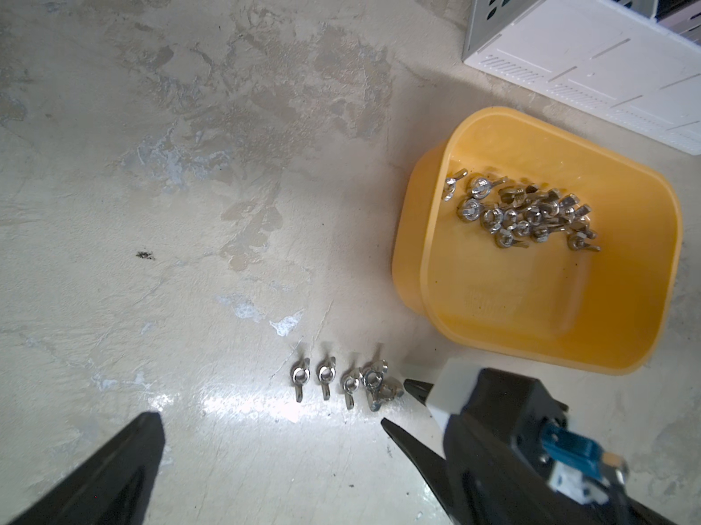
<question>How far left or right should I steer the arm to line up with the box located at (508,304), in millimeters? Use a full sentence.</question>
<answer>Lining my fingers up with the box located at (508,304) takes a sideways move of 201 mm to the right.</answer>
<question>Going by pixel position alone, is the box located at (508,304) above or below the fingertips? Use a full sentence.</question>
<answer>In the picture, the box located at (508,304) is above the fingertips.</answer>
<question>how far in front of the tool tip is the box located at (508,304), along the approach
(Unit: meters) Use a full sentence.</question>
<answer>The approach-axis offset between the TCP and the box located at (508,304) is 0.184 m.</answer>
